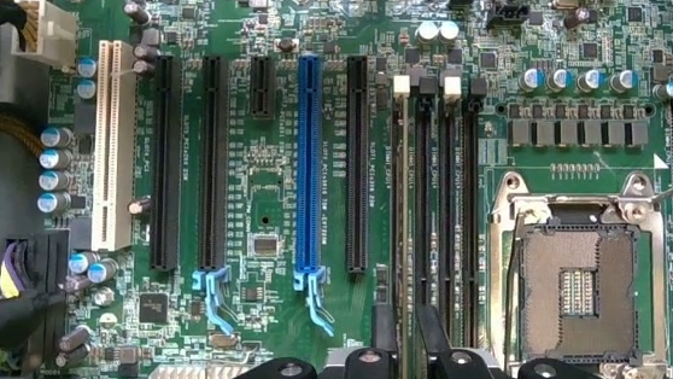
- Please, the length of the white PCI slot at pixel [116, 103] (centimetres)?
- 9 centimetres
